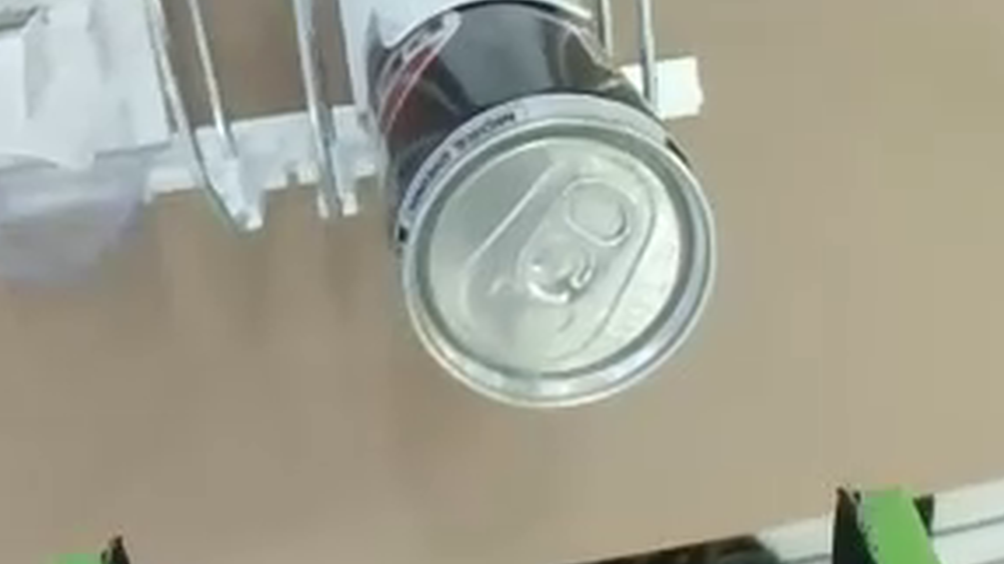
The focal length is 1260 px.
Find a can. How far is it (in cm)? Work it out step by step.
Position in the image: (550, 211)
Edge pixels: (390, 233), (687, 167)
Apparent size = sqrt((687 - 390)^2 + (233 - 167)^2) = 304 px
True size ≈ 5.1 cm
Distance = focal length * true size / apparent size = 1260 * 5.1 / 304 = 21.1 cm
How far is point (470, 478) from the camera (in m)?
0.404
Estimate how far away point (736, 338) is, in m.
0.395
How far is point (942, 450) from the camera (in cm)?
42.3
